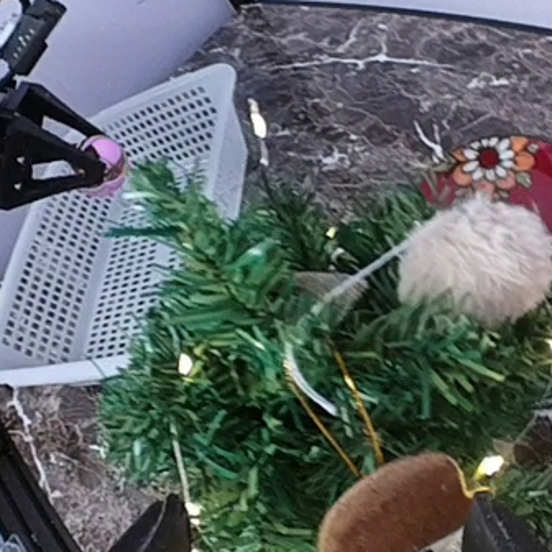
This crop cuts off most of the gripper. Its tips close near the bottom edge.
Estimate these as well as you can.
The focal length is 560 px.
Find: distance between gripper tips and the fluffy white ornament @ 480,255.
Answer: Something like 11.2 centimeters.
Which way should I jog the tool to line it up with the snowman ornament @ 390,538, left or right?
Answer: Right, no doubt.
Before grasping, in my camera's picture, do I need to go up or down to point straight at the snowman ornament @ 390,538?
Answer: The gripper should go down.
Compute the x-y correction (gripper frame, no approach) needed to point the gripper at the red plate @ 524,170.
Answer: Go 17.2 centimeters to the right and 5.5 centimeters down.
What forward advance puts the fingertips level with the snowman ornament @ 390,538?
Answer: Around 2.9 centimeters to go.
